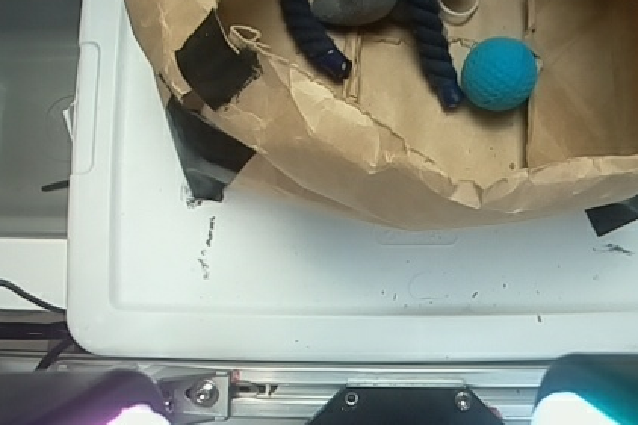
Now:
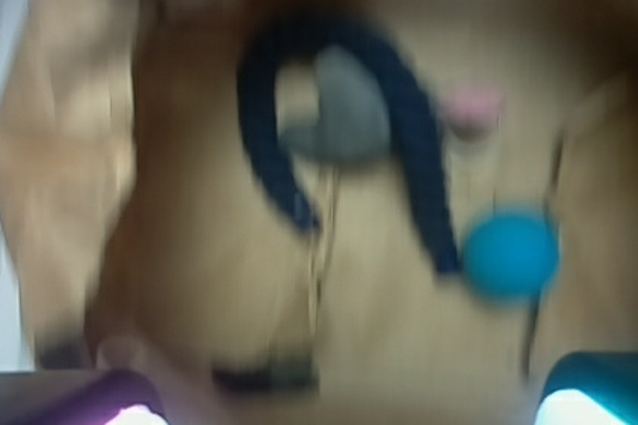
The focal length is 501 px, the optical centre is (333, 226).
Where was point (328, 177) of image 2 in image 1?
[352, 40]
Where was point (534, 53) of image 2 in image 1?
out of view
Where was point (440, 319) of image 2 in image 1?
[451, 143]
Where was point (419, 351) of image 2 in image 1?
[438, 169]
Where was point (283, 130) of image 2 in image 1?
[316, 4]
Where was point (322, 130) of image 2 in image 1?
out of view
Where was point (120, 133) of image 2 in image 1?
out of view
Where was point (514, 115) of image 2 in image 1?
out of view
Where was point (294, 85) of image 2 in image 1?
out of view
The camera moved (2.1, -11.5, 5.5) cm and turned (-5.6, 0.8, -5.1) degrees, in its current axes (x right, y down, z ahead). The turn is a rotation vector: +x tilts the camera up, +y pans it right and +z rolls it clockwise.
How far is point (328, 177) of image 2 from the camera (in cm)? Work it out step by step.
Match in image 1: (352, 40)
Lens distortion: small
Without the rotation = (352, 40) rotated by (5.6, -0.8, 5.1) degrees = (365, -16)
Disparity in y = -16 − 177 = -193 px
Pixels from centre = -16 − 226 = -242 px
Depth = (focal length × move down − pixels from centre × move ahead) ÷ disparity = (501 × (-11.5) − (-242) × 5.5) ÷ (-193) = (-5761.5 − (-1331)) ÷ (-193) = -4430.5 ÷ (-193) = 23.0 cm
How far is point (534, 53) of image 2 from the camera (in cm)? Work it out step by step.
Match in image 1: out of view, so can't triangulate
Estimated depth ≈ 22.8 cm
